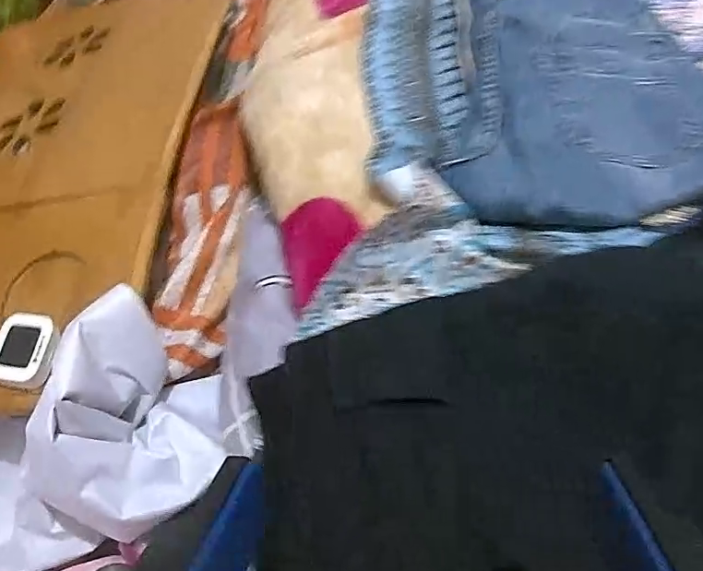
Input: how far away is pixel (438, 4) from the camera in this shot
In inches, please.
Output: 17.6 inches
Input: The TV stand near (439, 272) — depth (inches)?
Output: I don't see any TV stand in this image.
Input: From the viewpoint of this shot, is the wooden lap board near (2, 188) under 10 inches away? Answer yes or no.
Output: No
